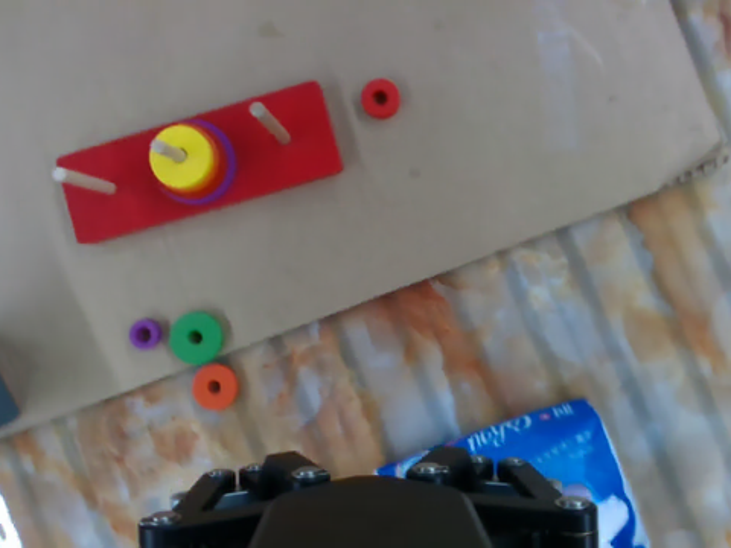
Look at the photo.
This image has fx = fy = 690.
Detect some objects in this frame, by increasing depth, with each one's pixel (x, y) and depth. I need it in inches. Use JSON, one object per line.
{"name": "blue plastic packet", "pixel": [568, 443], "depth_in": 15.6}
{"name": "yellow ring", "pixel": [198, 169], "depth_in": 16.0}
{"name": "red ring", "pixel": [379, 99], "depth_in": 17.2}
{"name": "red wooden peg base", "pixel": [139, 203], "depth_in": 17.3}
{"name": "green ring", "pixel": [195, 338], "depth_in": 17.8}
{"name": "purple ring", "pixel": [145, 334], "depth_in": 17.8}
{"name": "orange ring", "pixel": [215, 387], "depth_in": 18.0}

